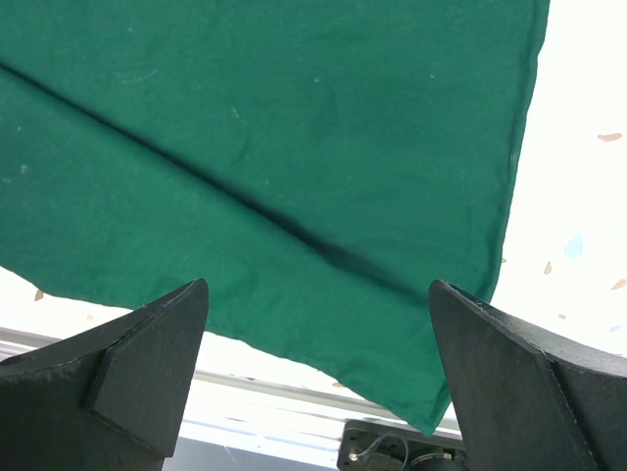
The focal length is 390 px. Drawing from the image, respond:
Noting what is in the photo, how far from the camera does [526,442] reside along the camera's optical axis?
79 mm

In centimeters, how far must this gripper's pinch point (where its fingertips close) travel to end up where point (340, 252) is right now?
14.9

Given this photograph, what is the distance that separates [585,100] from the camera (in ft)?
0.767

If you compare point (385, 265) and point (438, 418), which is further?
point (438, 418)

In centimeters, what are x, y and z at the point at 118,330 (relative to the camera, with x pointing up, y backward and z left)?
(-2.2, -9.3, 5.0)

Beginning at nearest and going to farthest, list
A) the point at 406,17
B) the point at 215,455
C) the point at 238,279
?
the point at 406,17, the point at 238,279, the point at 215,455

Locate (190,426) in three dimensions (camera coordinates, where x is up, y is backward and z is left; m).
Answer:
(-0.202, -0.418, 0.143)

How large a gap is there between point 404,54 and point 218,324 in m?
0.261

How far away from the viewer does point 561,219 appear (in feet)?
0.880

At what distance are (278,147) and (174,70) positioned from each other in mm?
84

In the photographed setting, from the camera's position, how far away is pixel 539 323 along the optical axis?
1.011 ft

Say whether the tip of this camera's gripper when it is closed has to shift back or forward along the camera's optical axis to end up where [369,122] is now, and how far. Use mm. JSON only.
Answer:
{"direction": "forward", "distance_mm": 104}

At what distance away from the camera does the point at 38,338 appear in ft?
1.281

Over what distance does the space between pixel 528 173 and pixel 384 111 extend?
0.106 m

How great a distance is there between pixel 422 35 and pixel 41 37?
0.814 feet

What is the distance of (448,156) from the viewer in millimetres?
256

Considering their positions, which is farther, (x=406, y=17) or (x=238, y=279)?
(x=238, y=279)

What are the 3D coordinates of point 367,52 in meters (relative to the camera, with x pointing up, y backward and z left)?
(0.116, -0.235, -0.029)

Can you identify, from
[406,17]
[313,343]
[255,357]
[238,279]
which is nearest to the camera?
[406,17]

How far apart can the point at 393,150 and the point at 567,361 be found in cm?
20.7

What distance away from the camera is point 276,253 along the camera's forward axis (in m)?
0.303

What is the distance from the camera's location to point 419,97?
0.242 meters

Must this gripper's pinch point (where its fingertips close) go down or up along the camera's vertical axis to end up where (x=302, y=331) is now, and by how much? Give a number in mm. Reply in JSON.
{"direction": "down", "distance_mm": 60}

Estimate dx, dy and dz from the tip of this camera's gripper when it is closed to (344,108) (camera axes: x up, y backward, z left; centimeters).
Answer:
(10.5, -10.2, -1.6)

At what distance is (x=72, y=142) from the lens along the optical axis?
284 millimetres

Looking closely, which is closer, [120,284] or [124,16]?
[124,16]

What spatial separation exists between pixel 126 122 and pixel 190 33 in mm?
79
